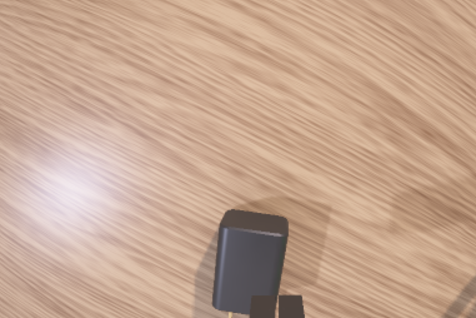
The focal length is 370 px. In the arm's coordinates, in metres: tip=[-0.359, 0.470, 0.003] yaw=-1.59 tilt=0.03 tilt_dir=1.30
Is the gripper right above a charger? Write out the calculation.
Charger: pixel (247, 259)
Where the gripper would land: (278, 265)
Offset right in the image ≈ -0.013 m
Offset up in the image ≈ 0.003 m
Image right, in the arm's axes = (cos(yaw), sin(yaw)) = (cos(-1.59), sin(-1.59)) = (-0.019, -1.000)
Image up, in the arm's axes = (-sin(yaw), cos(yaw)) = (1.000, -0.019)
Move = offset right × image right + offset up × image up = -0.013 × (-0.019, -1.000) + 0.003 × (1.000, -0.019) = (0.003, 0.013) m
Goal = tip + move = (-0.359, 0.470) + (0.003, 0.013) = (-0.356, 0.483) m
Length of the move = √(0.003² + 0.013²) = 0.013 m
Lined up (within 0.02 m)? 0.013 < 0.02, so yes
